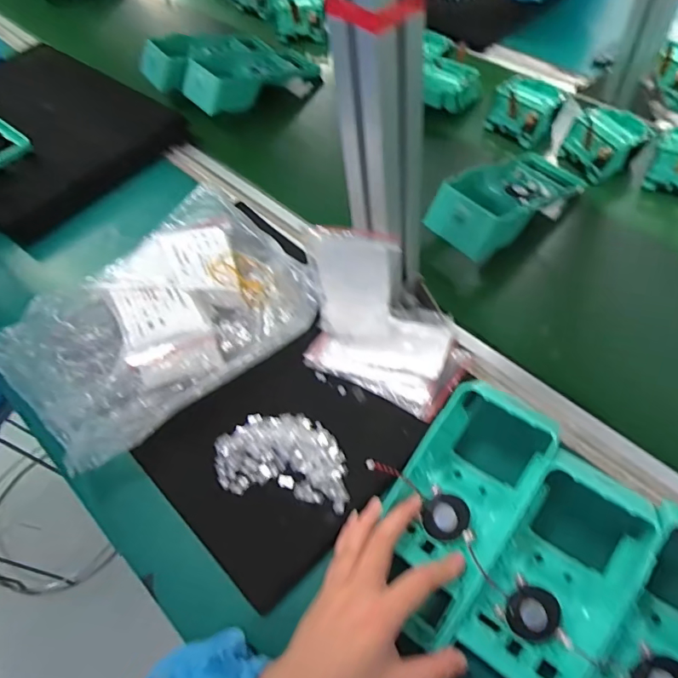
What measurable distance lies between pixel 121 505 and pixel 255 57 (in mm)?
653

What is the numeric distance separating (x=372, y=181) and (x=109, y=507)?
32.5 cm

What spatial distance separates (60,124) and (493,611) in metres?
0.786

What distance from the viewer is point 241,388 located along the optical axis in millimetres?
419

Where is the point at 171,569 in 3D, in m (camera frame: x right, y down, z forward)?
(-0.126, 0.176, 0.371)

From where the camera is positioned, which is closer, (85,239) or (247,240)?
(247,240)

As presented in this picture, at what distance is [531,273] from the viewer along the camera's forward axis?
20.06 inches

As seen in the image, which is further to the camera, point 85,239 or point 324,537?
point 85,239

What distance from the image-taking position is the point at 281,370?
435 mm

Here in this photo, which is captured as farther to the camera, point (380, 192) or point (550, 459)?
point (380, 192)

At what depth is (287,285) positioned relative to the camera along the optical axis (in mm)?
479

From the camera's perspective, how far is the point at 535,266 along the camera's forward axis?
51.4 cm

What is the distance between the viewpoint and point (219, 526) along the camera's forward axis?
380 mm

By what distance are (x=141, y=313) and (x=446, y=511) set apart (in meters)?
0.300

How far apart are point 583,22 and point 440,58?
339mm

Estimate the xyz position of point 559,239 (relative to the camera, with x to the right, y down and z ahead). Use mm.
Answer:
(249, -111, 530)

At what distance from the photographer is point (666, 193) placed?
0.531m

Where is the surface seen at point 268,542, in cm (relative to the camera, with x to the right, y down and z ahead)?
(-5.2, 15.5, 36.4)

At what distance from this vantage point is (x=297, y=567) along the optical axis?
0.351 meters

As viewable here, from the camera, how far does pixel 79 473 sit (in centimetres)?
38.9

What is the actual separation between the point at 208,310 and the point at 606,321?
15.72 inches

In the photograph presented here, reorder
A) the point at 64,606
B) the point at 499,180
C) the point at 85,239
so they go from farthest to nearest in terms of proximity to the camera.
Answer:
the point at 64,606, the point at 85,239, the point at 499,180

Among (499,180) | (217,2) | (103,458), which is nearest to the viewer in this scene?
(103,458)
